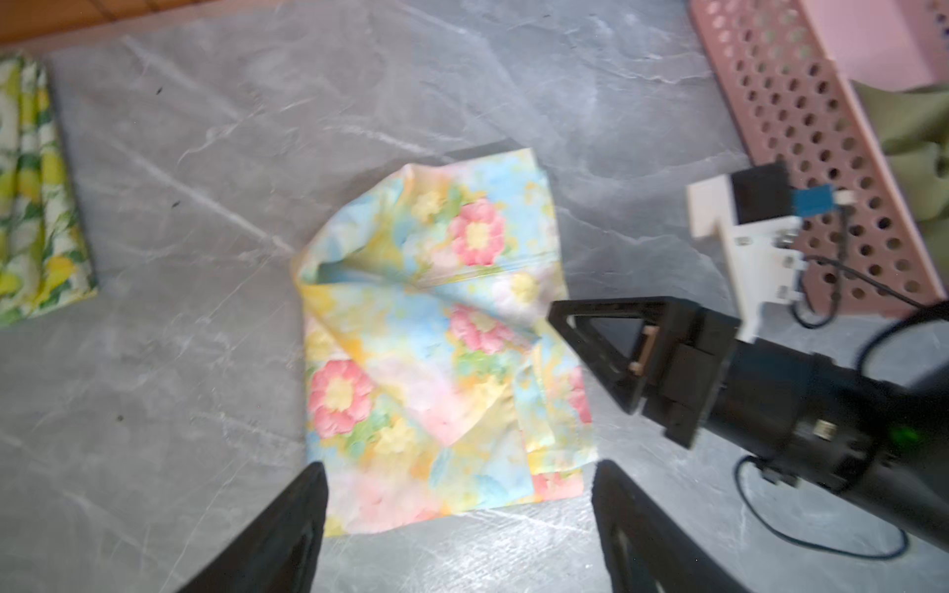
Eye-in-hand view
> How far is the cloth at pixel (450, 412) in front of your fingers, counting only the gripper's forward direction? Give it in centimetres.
About 9.4 centimetres.
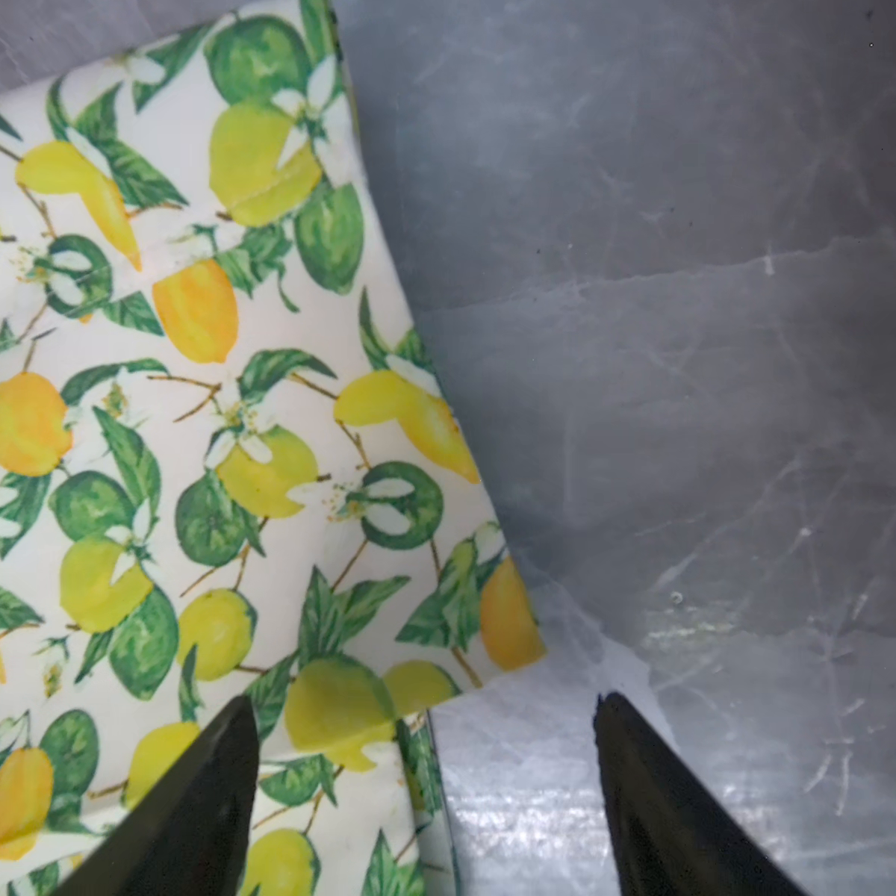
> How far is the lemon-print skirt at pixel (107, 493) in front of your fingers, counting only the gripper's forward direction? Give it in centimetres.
About 4.5 centimetres.
